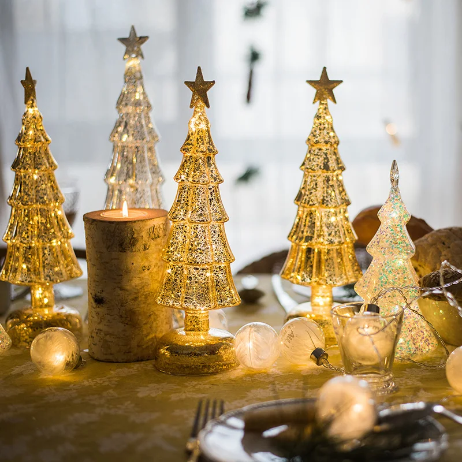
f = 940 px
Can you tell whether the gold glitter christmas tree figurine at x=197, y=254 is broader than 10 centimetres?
no
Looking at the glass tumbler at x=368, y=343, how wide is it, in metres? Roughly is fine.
0.06 metres
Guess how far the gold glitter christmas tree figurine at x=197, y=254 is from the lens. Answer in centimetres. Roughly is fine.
95 centimetres
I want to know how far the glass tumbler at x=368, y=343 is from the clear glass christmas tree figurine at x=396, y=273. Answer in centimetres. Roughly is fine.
14 centimetres
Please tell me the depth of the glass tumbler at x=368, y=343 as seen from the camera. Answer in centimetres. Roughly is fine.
87 centimetres
